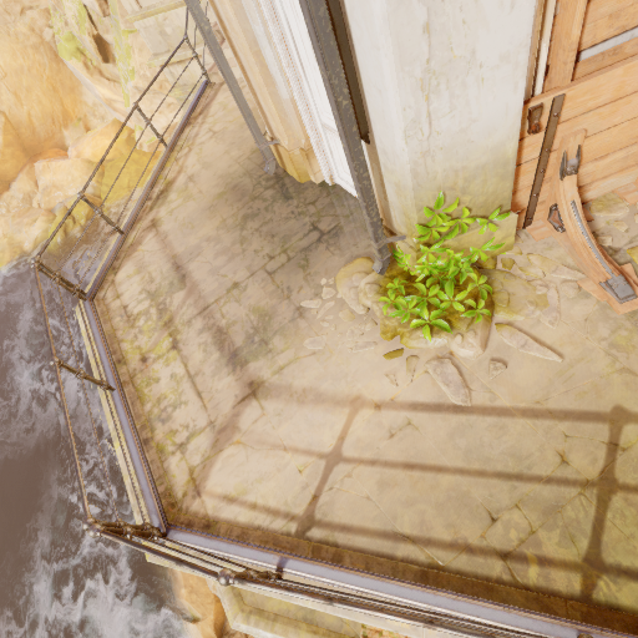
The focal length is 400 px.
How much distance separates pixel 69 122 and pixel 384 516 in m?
28.2

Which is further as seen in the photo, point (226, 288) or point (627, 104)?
point (226, 288)

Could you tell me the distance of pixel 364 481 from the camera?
148 inches

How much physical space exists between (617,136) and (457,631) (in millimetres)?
4345

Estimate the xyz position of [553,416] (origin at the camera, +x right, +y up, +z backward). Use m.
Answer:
(2.07, -0.86, -3.56)

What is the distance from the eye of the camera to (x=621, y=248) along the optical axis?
13.5 feet

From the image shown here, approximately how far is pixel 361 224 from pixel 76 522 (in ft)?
51.0

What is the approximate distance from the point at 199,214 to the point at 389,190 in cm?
388

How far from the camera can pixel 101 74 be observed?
66.2ft

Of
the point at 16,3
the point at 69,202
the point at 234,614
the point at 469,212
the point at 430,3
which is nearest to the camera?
the point at 430,3

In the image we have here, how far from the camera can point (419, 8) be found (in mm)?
2339

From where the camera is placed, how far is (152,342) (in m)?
5.46

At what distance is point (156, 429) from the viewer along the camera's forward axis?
4.75 metres

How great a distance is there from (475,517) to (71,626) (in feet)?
50.1

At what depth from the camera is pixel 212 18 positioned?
8905mm

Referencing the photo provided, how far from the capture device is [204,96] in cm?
856

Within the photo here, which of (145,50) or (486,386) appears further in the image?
(145,50)

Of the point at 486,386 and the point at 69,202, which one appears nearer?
the point at 486,386

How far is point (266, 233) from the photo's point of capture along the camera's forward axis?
230 inches

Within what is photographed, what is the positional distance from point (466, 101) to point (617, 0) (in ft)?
4.80

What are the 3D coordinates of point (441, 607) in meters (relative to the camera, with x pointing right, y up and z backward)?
(0.92, -2.16, -3.07)

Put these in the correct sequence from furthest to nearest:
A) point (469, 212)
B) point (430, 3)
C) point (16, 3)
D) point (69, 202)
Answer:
point (69, 202) > point (16, 3) > point (469, 212) > point (430, 3)

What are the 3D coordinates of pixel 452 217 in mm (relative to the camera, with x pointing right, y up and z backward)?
(1313, 1005, -3883)
